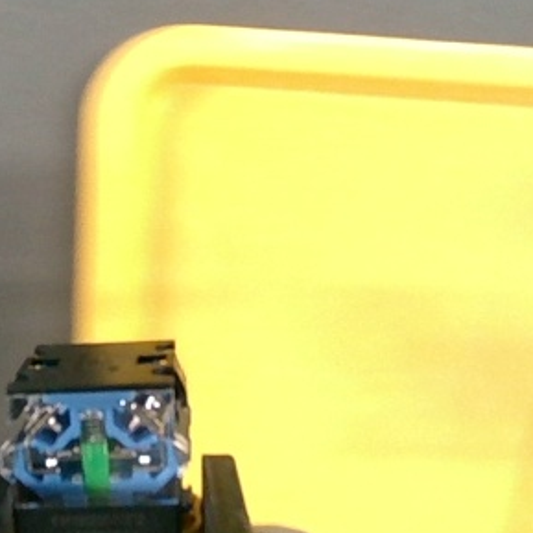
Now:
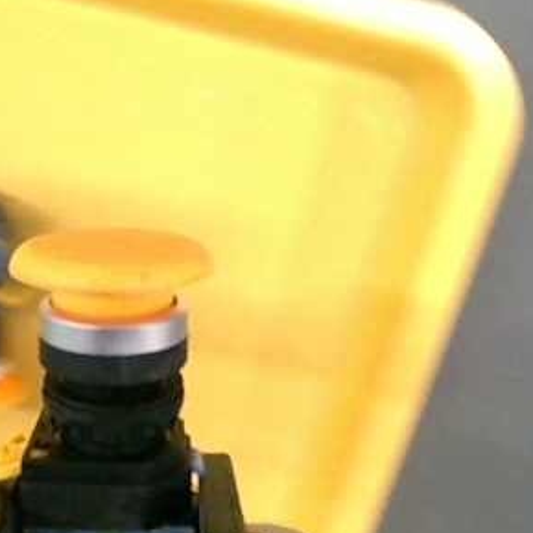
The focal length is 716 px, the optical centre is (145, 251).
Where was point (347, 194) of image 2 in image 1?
out of view
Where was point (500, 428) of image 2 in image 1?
out of view
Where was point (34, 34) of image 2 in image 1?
[341, 132]
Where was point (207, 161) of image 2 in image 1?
[498, 212]
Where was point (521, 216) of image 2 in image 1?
out of view
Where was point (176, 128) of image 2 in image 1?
[470, 189]
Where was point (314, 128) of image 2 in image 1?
out of view
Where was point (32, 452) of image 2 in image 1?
moved
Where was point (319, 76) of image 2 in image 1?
out of view
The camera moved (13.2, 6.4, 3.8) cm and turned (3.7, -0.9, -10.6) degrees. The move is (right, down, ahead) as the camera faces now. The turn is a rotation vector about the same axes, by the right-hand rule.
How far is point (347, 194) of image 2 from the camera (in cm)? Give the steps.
Same point in image 1: out of view, so can't triangulate
Depth ≈ 26.3 cm
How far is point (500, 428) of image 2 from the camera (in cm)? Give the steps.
Same point in image 1: out of view, so can't triangulate
Depth ≈ 28.1 cm
